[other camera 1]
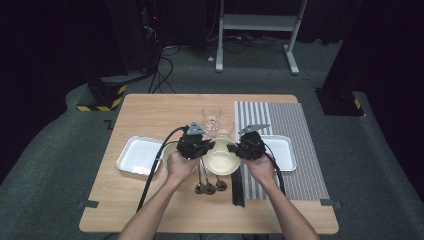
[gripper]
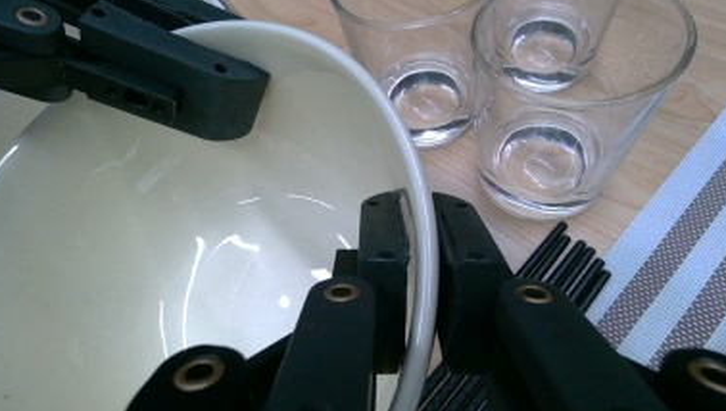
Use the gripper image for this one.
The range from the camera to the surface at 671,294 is 0.170m.
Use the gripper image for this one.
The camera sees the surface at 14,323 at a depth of 0.110m.
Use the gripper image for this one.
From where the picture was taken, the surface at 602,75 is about 0.207m away.
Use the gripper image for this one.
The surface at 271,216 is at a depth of 0.149m.
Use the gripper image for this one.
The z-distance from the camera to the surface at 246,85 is 0.093m.
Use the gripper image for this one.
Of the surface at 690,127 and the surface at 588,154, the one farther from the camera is the surface at 690,127.
